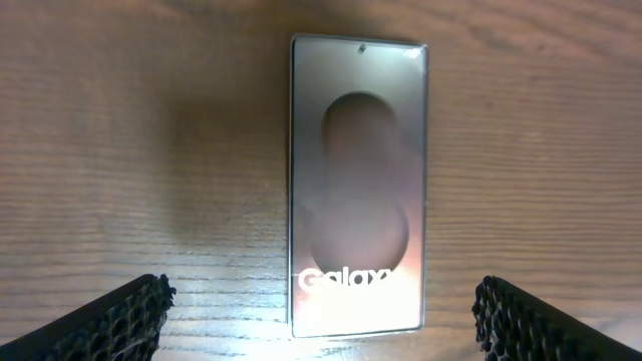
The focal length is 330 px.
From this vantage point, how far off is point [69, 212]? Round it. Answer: 16 centimetres
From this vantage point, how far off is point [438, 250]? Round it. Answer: 20 centimetres
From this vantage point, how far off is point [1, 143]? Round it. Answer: 15 centimetres
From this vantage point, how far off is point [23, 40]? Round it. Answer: 15 centimetres
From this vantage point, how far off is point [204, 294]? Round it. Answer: 17 centimetres
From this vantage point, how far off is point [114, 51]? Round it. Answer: 16 centimetres
